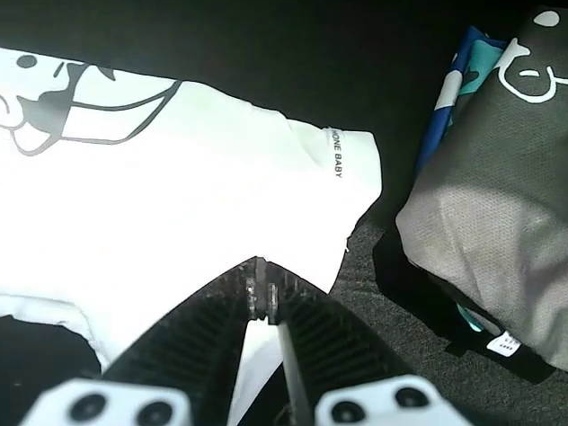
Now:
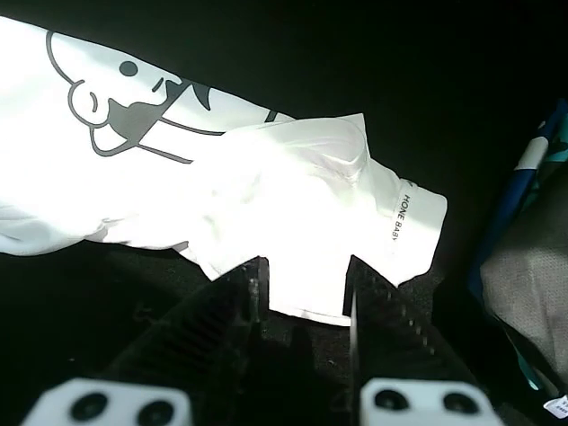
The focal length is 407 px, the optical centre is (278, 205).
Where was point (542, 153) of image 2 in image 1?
[456, 87]
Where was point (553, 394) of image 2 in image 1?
[494, 332]
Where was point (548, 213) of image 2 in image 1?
[456, 147]
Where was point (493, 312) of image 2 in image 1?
[410, 259]
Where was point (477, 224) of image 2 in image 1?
[406, 172]
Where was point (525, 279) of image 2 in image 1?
[436, 219]
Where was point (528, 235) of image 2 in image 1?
[437, 174]
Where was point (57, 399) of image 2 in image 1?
on the gripper
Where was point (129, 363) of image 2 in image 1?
on the gripper
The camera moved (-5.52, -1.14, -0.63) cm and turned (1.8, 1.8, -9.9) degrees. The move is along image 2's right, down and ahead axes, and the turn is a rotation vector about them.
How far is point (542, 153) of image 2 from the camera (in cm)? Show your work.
In image 1: (456, 87)
Lens distortion: small
Without the rotation = (456, 87) rotated by (-1.8, -1.8, 9.9) degrees = (456, 133)
Disparity in x = 456 - 542 = -86 px
Pixels from centre = 456 - 278 = 178 px
Depth = (focal length × move right - pixels from centre × move ahead) / disparity = (407 × (-5.52) - 178 × (-0.63)) / (-86) = (-2246.64 - (-112.14)) / (-86) = -2134.5 / (-86) = 24.8 cm
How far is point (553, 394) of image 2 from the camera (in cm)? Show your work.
In image 1: (494, 332)
Lens distortion: small
Without the rotation = (494, 332) rotated by (-1.8, -1.8, 9.9) degrees = (454, 378)
Disparity in x = 454 - 553 = -99 px
Pixels from centre = 454 - 278 = 176 px
Depth = (focal length × move right - pixels from centre × move ahead) / disparity = (407 × (-5.52) - 176 × (-0.63)) / (-99) = (-2246.64 - (-110.88)) / (-99) = -2135.76 / (-99) = 21.6 cm
